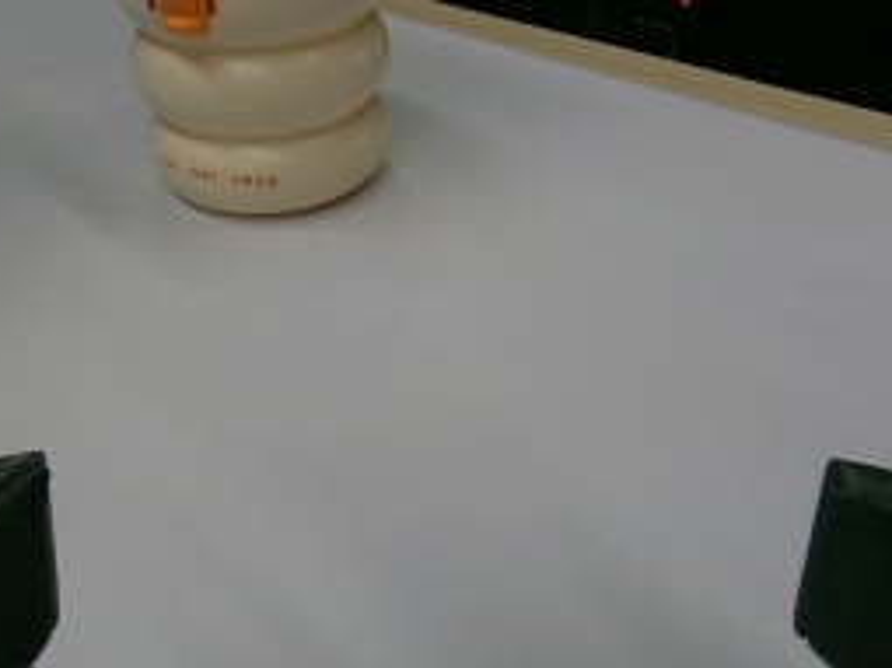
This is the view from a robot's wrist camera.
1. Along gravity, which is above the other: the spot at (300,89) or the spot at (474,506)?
the spot at (300,89)
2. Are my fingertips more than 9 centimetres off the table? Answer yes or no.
no
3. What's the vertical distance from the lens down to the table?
15.6 centimetres
